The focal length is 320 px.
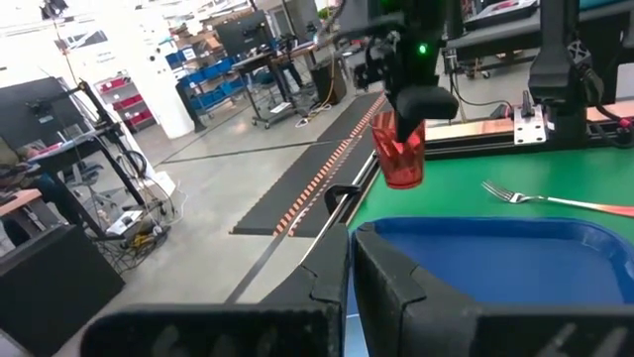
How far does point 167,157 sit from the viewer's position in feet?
17.05

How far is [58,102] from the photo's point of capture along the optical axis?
2.89 m

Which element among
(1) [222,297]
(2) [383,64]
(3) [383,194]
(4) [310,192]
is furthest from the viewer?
(4) [310,192]

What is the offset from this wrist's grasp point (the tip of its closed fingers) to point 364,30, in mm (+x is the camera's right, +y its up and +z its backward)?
(37, 181, -232)

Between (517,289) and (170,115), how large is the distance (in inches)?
237.22

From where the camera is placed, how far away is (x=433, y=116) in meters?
0.35

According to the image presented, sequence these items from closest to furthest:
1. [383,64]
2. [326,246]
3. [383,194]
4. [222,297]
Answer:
[326,246], [383,64], [383,194], [222,297]

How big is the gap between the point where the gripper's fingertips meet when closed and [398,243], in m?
0.42

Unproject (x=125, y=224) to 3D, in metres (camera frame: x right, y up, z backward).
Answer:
(-1.895, -0.417, -3.103)

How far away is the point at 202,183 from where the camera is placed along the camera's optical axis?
3.78 metres

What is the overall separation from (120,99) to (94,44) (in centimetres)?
91.5

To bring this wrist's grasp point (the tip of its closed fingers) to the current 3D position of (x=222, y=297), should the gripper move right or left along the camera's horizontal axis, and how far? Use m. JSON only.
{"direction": "left", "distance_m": 0.599}

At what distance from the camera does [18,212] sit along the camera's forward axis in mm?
2378

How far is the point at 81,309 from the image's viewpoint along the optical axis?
7.111 feet

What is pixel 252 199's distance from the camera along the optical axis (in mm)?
2953

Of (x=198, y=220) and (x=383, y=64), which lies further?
(x=198, y=220)

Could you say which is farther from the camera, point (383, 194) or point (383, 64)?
point (383, 194)

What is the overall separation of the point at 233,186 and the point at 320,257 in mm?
3423

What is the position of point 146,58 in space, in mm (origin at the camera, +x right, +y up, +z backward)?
(-2836, 2020, -5195)

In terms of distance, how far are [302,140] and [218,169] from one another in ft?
3.76

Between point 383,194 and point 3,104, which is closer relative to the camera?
point 383,194

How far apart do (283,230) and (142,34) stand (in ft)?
15.37

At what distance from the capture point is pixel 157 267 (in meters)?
2.52

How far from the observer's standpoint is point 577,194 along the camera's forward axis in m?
0.47

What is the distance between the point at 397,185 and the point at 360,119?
3324mm

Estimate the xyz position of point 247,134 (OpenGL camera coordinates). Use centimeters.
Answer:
(-113.0, 73.7, -499.9)

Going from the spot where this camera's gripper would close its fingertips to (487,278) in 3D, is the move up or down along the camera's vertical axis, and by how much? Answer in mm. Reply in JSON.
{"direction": "down", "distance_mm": 101}
